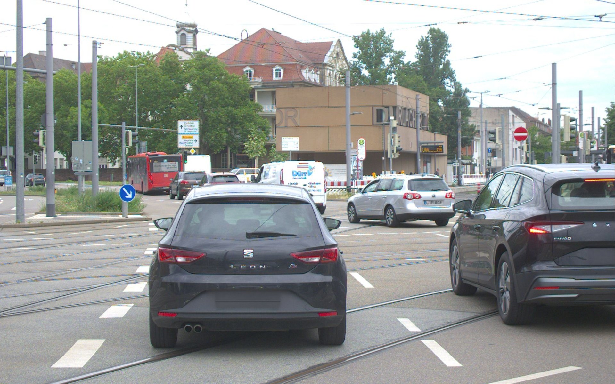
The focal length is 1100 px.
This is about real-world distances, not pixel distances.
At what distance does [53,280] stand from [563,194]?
27.4ft

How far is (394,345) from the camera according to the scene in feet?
31.4

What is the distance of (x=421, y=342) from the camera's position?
9989 millimetres

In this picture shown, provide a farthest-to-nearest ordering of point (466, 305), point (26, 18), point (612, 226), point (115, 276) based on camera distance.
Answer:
1. point (26, 18)
2. point (115, 276)
3. point (466, 305)
4. point (612, 226)

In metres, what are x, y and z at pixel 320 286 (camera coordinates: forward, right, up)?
(8.77, 0.12, -0.78)

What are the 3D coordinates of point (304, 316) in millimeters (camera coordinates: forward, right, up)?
(8723, -5, -1011)

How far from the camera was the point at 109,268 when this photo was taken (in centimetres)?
1769

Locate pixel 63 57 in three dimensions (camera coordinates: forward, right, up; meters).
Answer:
(40.47, -8.92, 4.78)

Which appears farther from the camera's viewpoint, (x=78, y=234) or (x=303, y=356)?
(x=78, y=234)

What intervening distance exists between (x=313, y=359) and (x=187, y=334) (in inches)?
42.0

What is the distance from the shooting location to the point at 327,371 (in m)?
8.52

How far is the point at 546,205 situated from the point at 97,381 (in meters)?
4.45

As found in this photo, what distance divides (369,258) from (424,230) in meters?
8.97

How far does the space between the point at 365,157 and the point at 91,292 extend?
56.1 meters

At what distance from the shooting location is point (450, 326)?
435 inches

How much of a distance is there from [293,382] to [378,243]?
50.9 ft

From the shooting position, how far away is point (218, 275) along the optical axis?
343 inches

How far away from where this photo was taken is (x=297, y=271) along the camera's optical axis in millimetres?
8739

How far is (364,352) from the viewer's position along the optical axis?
31.1 ft

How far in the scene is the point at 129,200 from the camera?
44543 mm

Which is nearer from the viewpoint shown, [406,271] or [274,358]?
[274,358]

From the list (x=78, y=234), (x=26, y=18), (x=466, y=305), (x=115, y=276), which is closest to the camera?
(x=466, y=305)
